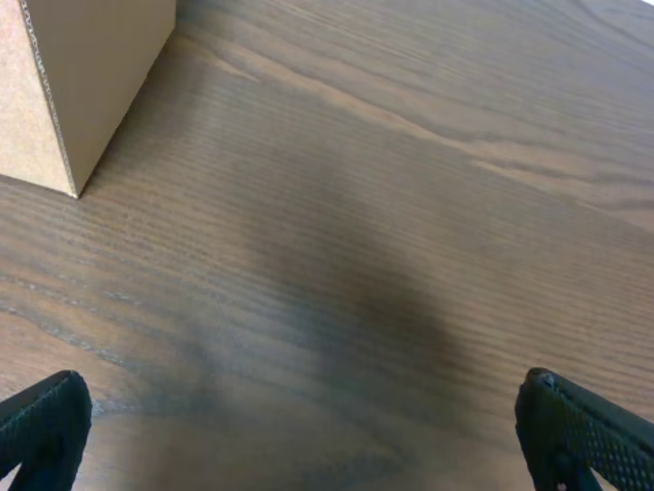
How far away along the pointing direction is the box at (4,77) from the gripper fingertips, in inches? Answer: 3.1 in
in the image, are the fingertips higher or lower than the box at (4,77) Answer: lower
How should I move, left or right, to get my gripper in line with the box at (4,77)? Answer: left
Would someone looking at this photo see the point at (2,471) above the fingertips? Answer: no
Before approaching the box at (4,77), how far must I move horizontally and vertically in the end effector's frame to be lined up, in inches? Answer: left 3.7 in, up 2.4 in
